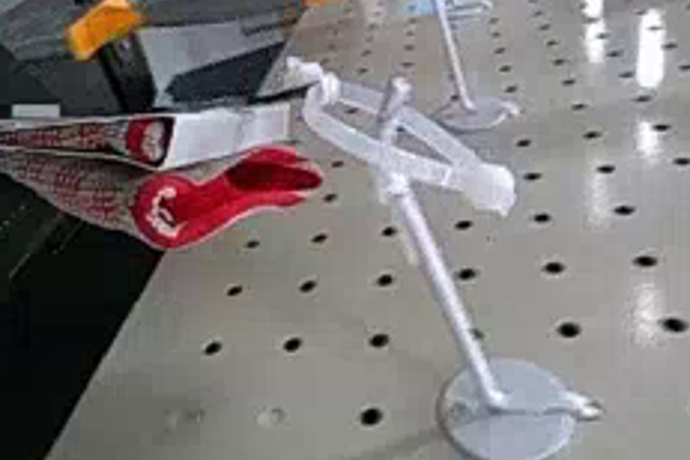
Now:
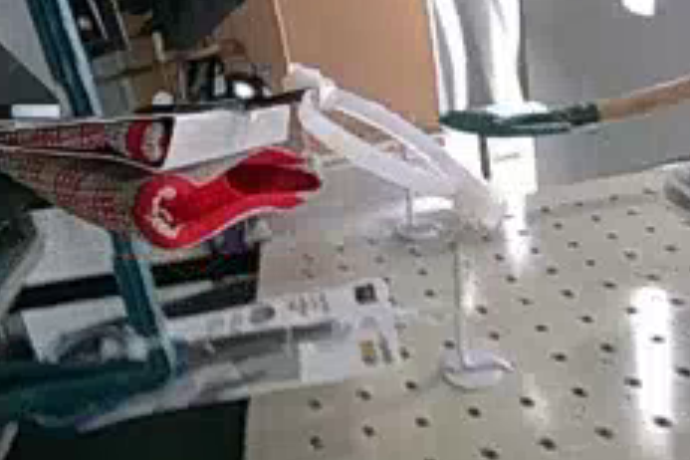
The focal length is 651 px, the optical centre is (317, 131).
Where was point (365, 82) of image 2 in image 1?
out of view
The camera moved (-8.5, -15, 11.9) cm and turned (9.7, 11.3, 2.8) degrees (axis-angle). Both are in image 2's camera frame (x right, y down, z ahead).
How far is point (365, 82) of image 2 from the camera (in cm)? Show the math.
Same point in image 1: out of view, so can't triangulate
Estimated depth ≈ 395.2 cm
